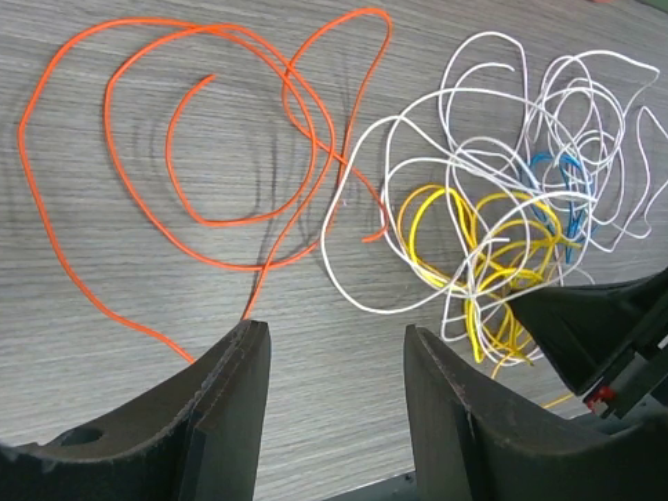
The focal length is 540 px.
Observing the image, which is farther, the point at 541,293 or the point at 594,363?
the point at 541,293

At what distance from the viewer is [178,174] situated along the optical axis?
24.8 centimetres

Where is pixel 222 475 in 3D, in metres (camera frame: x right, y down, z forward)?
(-0.019, 0.038, 0.090)

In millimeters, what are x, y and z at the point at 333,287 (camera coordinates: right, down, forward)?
(0, 21, 301)

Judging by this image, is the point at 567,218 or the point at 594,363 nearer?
the point at 594,363

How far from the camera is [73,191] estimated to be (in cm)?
22.5

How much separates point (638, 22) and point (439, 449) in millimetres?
472

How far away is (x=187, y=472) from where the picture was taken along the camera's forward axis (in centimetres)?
7.0

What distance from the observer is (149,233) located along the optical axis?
0.243m

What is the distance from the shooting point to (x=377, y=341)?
0.323 metres

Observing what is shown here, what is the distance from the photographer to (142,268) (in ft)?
0.799

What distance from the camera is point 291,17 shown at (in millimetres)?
271

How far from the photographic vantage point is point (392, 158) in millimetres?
314

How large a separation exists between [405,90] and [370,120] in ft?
0.101

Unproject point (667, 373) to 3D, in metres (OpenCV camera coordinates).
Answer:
(0.168, 0.062, 0.265)

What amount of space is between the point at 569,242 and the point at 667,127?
0.576ft

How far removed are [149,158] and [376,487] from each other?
254 millimetres

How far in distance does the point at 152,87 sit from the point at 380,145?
12.7 centimetres

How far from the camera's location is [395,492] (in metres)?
0.367

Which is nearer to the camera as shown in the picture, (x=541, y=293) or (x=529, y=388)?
(x=541, y=293)

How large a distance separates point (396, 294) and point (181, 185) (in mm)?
144

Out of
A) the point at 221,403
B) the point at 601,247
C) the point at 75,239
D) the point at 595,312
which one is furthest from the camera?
the point at 601,247

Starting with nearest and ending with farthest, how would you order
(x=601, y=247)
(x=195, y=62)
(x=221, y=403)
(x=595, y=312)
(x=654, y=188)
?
(x=221, y=403) < (x=195, y=62) < (x=595, y=312) < (x=601, y=247) < (x=654, y=188)
